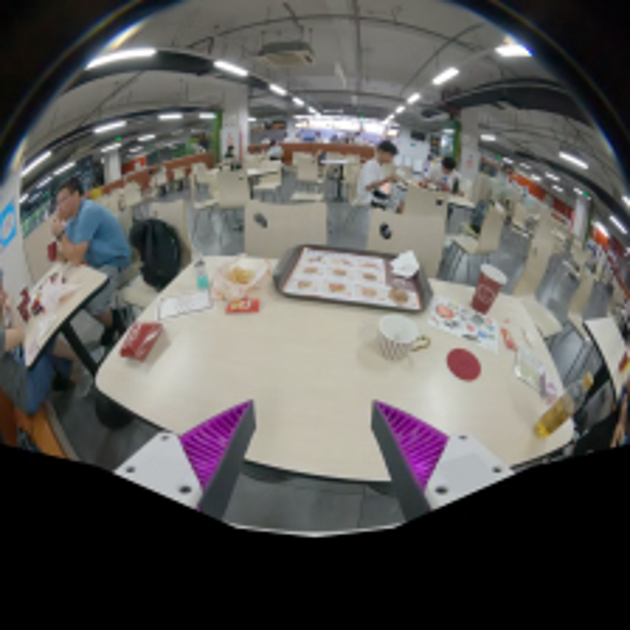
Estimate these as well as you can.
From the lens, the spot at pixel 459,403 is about 38.4 cm away.
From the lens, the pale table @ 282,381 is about 42.6 cm away.
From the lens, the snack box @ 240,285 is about 58.3 cm away.
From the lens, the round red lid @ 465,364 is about 45.9 cm away.
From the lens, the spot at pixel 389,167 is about 214.6 cm away.
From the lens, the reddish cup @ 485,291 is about 55.8 cm away.
